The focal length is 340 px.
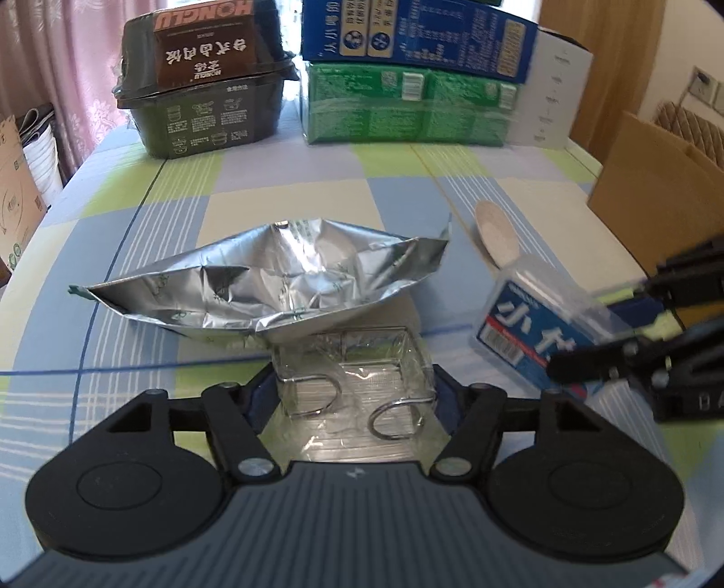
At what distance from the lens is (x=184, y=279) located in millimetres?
137

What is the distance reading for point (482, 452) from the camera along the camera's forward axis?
0.07 metres

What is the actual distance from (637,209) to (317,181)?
33.2 centimetres

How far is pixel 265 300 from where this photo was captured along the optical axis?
147 millimetres

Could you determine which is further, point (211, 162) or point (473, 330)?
point (211, 162)

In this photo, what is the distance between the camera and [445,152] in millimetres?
368

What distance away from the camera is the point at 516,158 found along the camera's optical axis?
15.34 inches

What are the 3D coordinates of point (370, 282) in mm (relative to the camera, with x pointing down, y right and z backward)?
(-4, 6, -159)

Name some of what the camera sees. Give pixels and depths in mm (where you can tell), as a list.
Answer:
- crumpled silver foil bag (281,284): 151 mm
- brown cardboard box (655,180)
- dark instant-food tub (203,76): 254 mm

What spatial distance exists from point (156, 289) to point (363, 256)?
9.9cm

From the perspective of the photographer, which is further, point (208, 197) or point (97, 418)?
point (208, 197)

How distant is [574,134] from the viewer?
2.206ft

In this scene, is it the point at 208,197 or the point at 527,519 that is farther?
the point at 208,197

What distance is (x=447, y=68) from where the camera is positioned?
1.020 feet

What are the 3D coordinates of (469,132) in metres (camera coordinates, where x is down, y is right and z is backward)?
(-0.196, 0.138, -0.374)

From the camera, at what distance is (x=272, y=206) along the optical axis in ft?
0.89

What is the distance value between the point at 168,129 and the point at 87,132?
112.1cm

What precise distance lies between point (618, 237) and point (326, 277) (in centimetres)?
33.5
